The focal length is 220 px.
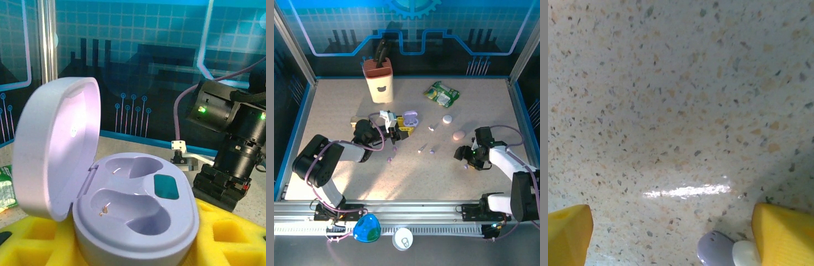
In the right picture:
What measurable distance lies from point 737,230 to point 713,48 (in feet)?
0.261

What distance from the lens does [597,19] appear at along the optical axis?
8.9cm

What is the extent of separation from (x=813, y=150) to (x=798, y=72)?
2.8 centimetres

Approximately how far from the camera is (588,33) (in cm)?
9.2

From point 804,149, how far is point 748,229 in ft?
0.144

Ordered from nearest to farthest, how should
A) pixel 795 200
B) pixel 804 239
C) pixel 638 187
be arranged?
pixel 804 239, pixel 795 200, pixel 638 187

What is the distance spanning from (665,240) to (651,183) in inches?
1.39

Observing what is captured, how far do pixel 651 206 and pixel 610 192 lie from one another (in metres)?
0.025

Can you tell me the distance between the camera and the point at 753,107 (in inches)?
3.18

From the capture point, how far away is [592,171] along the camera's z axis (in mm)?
118

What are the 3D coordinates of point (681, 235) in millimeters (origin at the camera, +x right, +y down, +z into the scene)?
(0, 53, 112)

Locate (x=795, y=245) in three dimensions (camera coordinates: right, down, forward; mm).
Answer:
(33, 33, 64)

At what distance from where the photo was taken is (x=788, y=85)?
0.246ft

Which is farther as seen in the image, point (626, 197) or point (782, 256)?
point (626, 197)

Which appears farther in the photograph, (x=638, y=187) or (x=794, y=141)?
(x=638, y=187)

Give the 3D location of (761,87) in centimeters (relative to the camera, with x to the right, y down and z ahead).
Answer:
(2.8, -1.6, 7.8)

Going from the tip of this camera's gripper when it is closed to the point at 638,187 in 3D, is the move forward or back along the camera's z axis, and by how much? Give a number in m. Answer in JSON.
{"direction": "forward", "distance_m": 0.018}

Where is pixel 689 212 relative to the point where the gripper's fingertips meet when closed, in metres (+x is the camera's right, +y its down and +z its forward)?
(0.008, 0.003, 0.013)

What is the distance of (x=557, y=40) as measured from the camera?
0.323 ft

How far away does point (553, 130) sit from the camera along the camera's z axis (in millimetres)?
118

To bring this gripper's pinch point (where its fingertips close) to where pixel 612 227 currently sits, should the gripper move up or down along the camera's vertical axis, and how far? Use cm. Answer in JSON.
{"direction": "down", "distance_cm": 2.2}

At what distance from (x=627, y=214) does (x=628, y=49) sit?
87 millimetres

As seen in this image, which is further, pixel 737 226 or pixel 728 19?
pixel 737 226

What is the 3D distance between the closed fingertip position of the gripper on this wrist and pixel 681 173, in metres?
0.019

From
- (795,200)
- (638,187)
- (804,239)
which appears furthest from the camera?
(638,187)

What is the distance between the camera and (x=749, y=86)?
3.11 inches

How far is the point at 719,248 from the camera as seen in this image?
0.101 meters
